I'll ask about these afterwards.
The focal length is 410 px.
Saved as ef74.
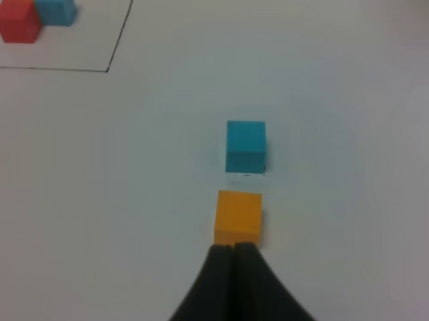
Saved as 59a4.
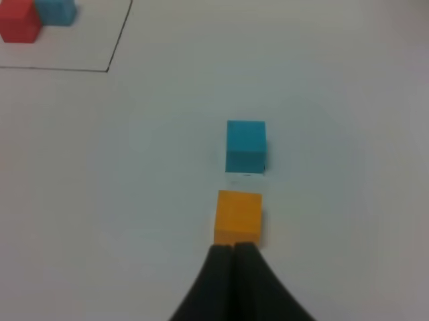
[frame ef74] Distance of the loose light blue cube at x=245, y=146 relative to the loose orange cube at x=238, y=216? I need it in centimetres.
Approx. 8.0 cm.
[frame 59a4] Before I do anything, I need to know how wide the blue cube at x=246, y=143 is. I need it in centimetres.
Approx. 4.0 cm.
